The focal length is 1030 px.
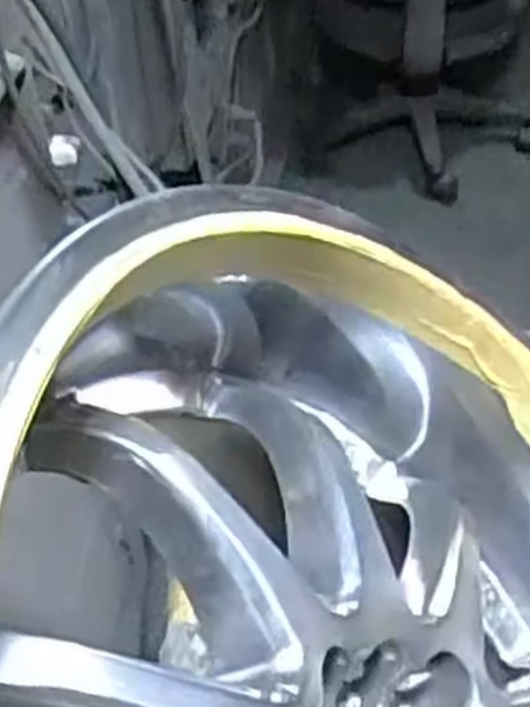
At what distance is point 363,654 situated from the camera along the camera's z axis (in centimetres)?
42.5

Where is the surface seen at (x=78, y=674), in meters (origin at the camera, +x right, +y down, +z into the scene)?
(-0.058, 0.100, 0.323)

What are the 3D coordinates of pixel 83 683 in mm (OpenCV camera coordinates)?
(-56, 102, 322)

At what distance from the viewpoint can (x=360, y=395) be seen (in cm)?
55.9

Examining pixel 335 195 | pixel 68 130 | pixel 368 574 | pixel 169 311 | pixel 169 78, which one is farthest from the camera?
pixel 335 195

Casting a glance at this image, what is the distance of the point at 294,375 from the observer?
53.8cm

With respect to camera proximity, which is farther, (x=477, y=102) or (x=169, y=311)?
(x=477, y=102)

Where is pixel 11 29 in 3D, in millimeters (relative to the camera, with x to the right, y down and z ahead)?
(-182, -232, 728)

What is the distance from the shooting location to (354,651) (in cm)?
41.5

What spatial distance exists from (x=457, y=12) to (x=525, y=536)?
4.514ft

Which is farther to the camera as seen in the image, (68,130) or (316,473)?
(68,130)

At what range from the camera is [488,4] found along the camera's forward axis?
182.7cm

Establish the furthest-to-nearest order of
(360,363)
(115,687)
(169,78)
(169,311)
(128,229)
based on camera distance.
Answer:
(169,78)
(360,363)
(169,311)
(128,229)
(115,687)

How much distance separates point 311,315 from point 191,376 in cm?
7.0

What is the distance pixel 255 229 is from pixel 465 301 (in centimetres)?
14.4

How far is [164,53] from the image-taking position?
122.1cm

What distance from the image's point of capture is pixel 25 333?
304 mm

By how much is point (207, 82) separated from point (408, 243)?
1.683 feet

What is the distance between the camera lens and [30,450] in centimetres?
41.5

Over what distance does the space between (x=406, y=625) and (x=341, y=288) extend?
0.512 feet

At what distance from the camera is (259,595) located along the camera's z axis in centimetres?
39.1

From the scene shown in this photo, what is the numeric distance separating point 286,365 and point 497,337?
0.108 m

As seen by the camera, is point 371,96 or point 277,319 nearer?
point 277,319
